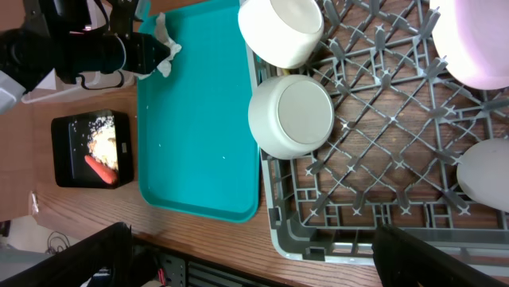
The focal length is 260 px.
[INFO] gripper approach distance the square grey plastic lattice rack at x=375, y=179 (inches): 9.7
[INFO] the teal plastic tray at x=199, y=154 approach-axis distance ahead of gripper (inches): 15.5
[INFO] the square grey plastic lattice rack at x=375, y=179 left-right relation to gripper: right
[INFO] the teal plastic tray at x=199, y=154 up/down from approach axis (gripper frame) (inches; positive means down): 6.6
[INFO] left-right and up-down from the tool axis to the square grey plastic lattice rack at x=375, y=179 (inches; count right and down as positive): (7.0, 5.3)
